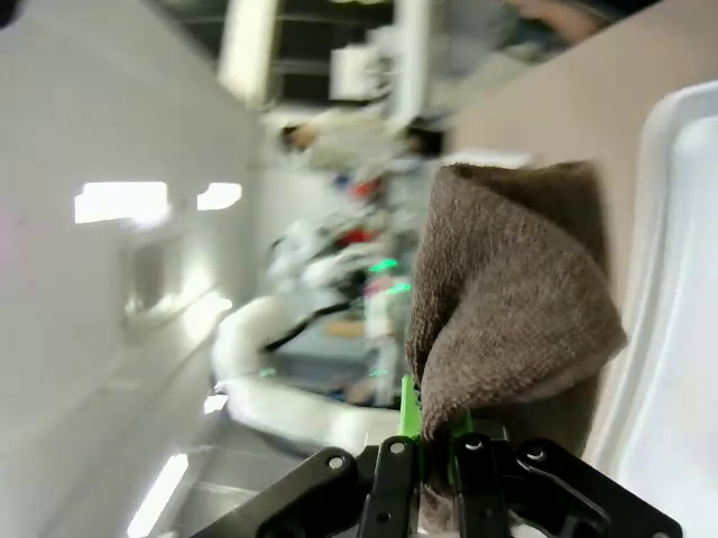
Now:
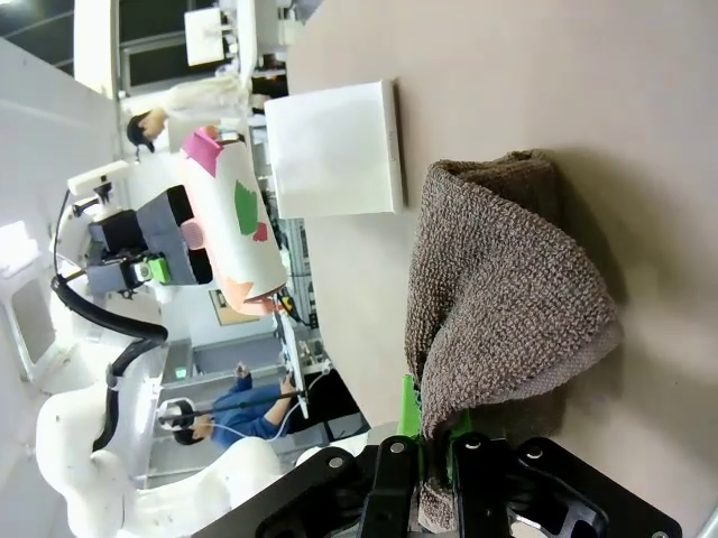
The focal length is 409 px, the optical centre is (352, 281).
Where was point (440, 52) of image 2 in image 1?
[555, 149]
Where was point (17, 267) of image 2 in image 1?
[147, 228]
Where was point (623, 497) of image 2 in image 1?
on the gripper
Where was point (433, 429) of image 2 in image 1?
on the gripper
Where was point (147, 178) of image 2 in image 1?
[279, 188]
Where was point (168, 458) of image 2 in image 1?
[225, 442]
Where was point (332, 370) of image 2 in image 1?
hidden
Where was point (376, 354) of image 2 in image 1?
hidden
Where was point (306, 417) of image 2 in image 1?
hidden
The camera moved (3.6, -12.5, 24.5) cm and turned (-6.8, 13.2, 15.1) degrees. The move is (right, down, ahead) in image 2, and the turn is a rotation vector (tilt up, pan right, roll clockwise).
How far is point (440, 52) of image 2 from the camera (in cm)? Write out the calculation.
Same point in image 1: (555, 149)
Lens distortion: too large to triangulate
Depth ≈ 22.2 cm
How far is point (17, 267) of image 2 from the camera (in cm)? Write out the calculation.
Same point in image 1: (147, 228)
Lens distortion: too large to triangulate
Depth ≈ 210.6 cm
